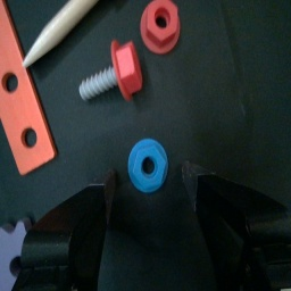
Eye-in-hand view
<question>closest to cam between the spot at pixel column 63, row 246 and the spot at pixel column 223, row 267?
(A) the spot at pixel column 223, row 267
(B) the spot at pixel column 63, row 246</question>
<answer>B</answer>
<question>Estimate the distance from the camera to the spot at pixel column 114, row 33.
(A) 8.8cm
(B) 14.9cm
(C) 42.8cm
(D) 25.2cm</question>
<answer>B</answer>
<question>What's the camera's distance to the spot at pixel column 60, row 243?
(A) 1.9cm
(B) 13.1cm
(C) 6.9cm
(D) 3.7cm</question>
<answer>C</answer>
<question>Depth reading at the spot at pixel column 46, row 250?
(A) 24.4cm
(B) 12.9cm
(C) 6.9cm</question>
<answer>C</answer>
